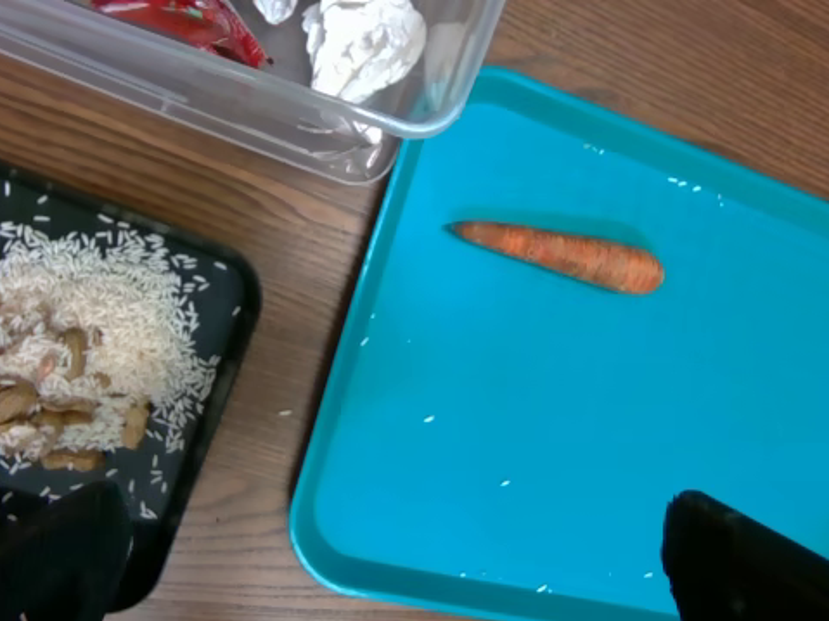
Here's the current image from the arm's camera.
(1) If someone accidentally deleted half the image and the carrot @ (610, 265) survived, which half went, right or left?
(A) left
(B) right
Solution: A
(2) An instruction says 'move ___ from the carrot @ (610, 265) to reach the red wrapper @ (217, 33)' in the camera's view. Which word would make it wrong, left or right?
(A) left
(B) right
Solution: B
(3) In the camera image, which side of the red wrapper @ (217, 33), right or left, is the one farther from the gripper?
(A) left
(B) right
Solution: A
